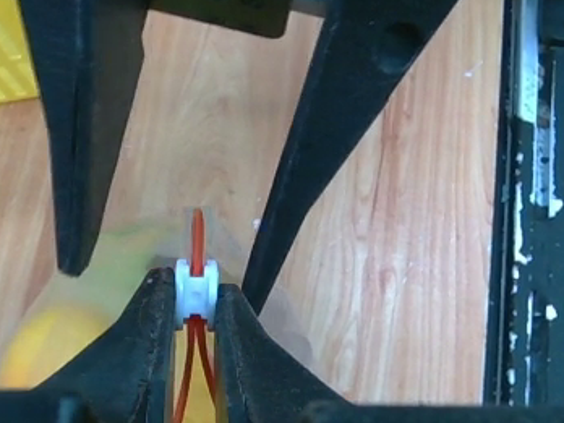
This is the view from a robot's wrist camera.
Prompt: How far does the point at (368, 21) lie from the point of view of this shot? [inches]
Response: approximately 4.5 in

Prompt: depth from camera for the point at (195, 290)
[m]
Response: approximately 0.137 m

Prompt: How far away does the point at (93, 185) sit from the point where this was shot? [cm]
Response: approximately 14.5 cm

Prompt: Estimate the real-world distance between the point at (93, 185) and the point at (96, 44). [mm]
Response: approximately 36 mm

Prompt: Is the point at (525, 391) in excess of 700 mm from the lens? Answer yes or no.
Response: no

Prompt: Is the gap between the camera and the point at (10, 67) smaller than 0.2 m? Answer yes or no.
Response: no

